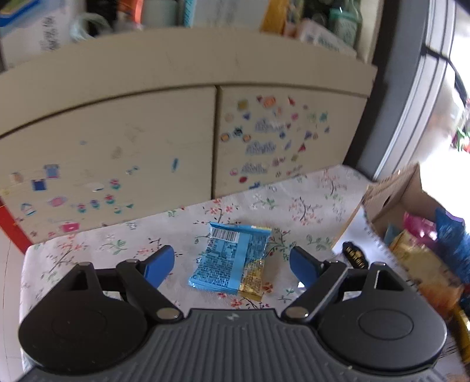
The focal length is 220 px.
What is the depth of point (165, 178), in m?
0.228
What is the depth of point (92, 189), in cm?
19.4
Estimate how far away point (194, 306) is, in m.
0.177
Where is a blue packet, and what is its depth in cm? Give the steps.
Position in the image: (232, 260)
Endpoints: (201, 253), (264, 264)
Apparent size = √((264 − 201)² + (264 − 253)²) = 64 px
Real size ≈ 6.1 cm
Distance from the camera = focal length × real size ÷ apparent size = 220 × 6.1 ÷ 64 = 21.0 cm
